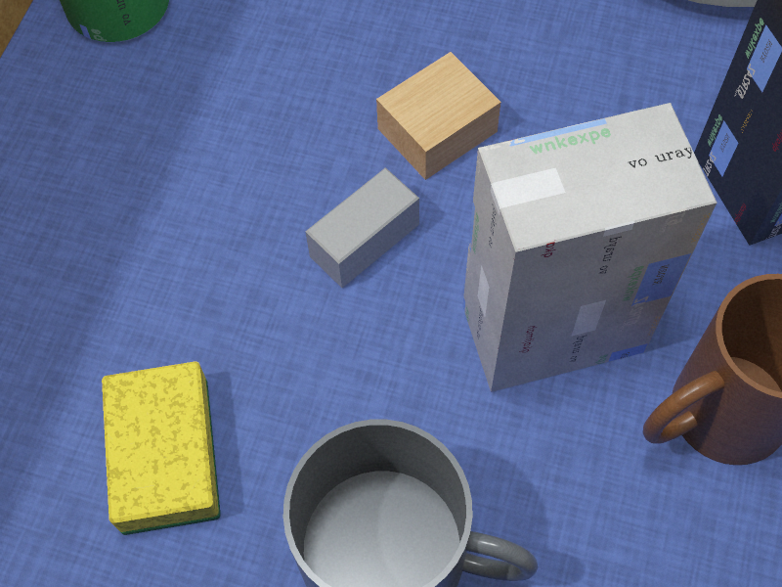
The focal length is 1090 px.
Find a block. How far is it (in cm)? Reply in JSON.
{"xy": [438, 114], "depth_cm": 69.1}
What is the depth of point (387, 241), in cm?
67.4
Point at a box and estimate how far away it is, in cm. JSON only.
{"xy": [580, 243], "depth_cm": 49.6}
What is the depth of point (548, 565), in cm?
59.7
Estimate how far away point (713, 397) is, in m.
0.568
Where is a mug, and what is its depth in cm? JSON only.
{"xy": [389, 514], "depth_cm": 60.7}
